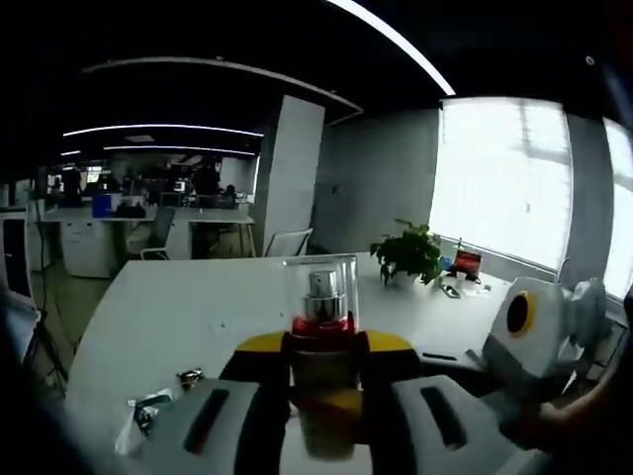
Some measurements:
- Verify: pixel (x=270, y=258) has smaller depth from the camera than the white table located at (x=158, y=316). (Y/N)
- N
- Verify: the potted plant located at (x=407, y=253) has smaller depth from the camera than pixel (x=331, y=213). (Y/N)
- Y
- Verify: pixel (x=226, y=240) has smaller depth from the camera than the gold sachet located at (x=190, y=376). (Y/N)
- N
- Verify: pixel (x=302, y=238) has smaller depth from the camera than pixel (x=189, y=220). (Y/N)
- Y
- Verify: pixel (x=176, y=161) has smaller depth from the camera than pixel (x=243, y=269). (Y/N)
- N
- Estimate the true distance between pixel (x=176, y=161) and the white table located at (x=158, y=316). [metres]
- 5.32 m
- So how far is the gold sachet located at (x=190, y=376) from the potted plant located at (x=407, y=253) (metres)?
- 0.94 m
